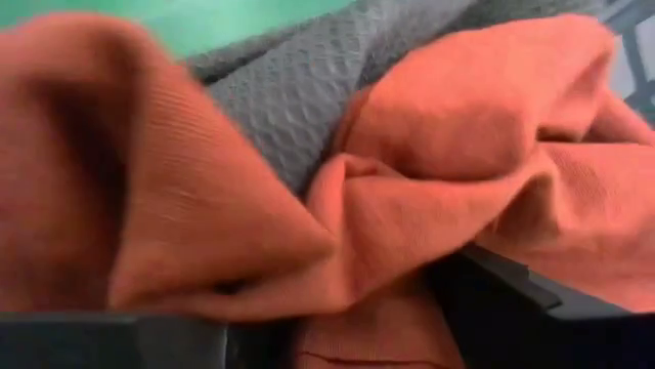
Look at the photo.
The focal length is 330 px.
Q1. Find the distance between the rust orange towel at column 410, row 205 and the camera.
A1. That's 6.4cm.

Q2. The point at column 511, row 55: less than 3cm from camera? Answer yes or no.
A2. no

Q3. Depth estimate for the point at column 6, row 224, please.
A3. Depth: 6.0cm.

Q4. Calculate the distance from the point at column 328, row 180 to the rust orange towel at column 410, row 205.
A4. Estimated: 1.7cm.

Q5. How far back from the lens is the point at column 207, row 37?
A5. Its depth is about 15.3cm.

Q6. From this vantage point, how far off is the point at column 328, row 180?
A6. Its depth is about 6.6cm.

